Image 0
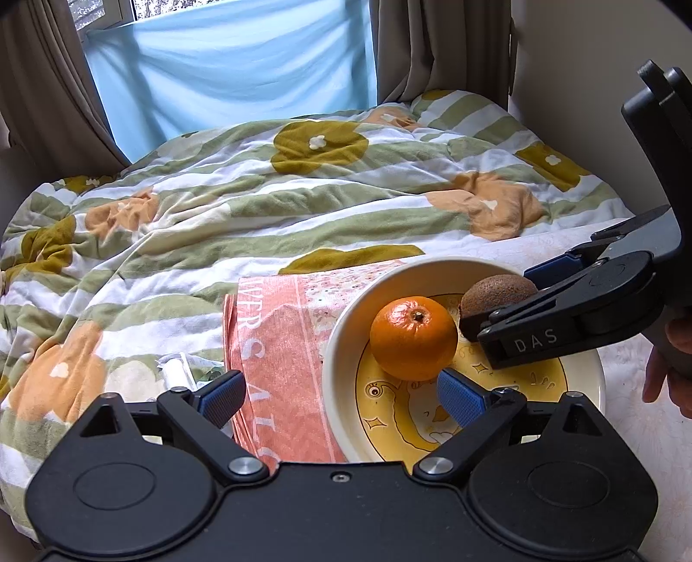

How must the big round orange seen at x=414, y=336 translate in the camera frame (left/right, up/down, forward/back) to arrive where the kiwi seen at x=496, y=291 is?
Right by 2.6 inches / up by 1.1 inches / forward by 0.9 inches

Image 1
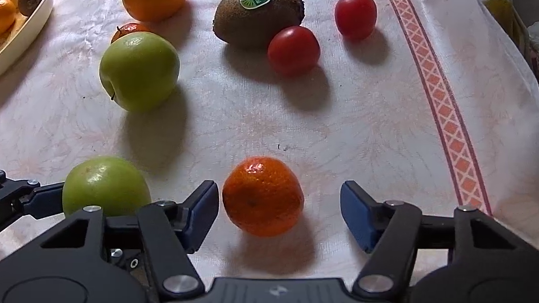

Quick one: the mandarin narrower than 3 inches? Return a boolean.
True

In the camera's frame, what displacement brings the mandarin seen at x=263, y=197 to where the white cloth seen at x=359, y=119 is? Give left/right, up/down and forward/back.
Right by 2.2 inches / up by 1.3 inches / forward by 1.9 inches

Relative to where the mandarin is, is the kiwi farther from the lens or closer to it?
Farther

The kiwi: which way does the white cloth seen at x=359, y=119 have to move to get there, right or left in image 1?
Left

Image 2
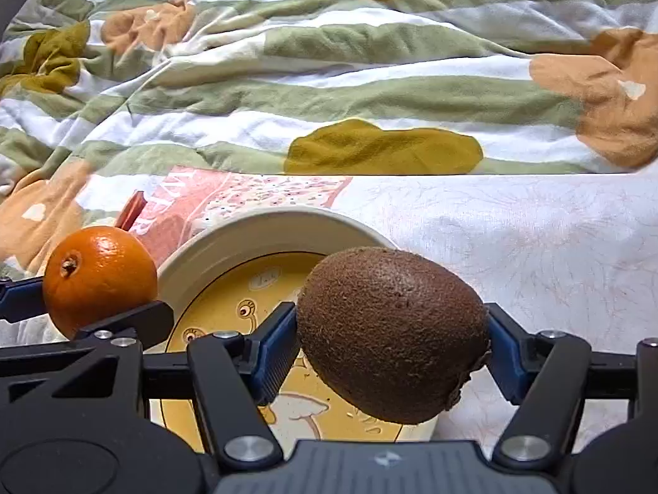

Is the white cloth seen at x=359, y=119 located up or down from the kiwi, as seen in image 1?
Down

